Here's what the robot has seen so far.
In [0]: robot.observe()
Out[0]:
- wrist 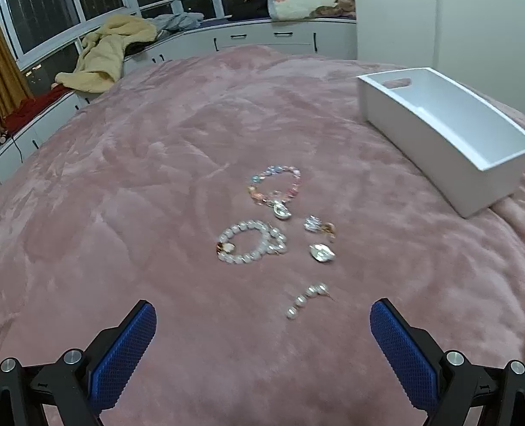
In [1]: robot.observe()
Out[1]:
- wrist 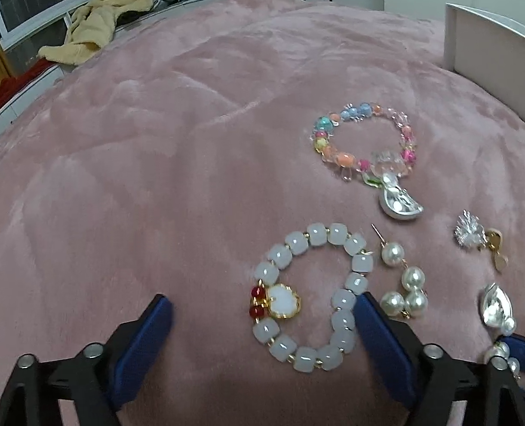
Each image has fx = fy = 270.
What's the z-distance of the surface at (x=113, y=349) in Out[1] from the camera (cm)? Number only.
6.9
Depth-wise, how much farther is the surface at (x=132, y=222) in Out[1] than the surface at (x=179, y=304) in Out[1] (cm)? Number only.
2.8
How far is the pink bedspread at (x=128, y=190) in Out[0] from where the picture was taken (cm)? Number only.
39.2
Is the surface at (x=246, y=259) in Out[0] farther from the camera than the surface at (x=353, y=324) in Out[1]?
yes
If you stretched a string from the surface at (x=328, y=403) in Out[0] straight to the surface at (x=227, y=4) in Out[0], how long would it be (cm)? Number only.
280.3
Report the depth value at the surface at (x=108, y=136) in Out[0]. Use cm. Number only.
51.8
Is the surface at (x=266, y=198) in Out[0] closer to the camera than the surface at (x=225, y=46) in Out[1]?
no
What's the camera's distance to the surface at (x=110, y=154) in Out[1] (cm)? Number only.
16.7
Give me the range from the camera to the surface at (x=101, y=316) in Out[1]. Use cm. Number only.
10.1
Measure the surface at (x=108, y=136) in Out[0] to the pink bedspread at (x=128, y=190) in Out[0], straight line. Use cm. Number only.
23.4
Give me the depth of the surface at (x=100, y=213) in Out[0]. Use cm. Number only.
37.0
